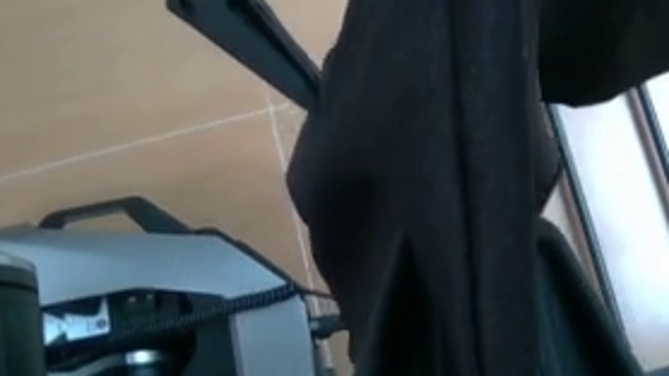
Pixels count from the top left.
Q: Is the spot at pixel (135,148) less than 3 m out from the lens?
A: Yes.
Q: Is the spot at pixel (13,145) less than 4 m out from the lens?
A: Yes.
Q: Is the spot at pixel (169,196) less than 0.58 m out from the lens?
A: No.
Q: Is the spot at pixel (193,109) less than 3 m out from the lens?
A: Yes.
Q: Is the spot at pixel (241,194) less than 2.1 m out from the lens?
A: Yes.
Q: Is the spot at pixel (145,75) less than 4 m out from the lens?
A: Yes.
